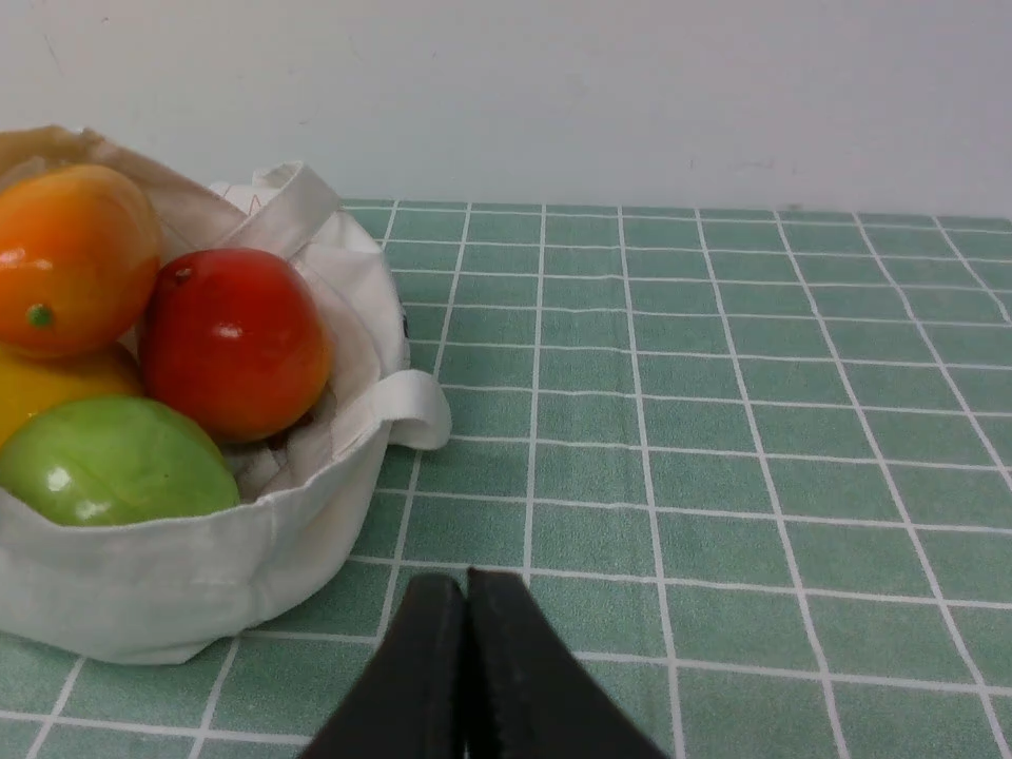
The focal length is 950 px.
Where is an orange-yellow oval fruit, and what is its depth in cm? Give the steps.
Position in the image: (54, 259)
Edges: (28, 179), (85, 354)
Size in the image = sqrt((85 - 28)^2 + (354 - 179)^2) = 184 px
Physical size: about 6.0 cm
Depth = focal length * physical size / size in the image = 950 * 6.0 / 184 = 31.0 cm
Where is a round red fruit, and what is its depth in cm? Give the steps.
Position in the image: (235, 342)
Edges: (236, 247), (236, 441)
Size in the image = 441 - 247 = 194 px
Physical size: about 7.6 cm
Depth = focal length * physical size / size in the image = 950 * 7.6 / 194 = 37.2 cm
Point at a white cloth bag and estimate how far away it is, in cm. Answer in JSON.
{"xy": [160, 573], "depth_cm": 26.0}
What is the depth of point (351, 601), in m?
0.341
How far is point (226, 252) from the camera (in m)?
0.377
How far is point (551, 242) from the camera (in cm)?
59.0
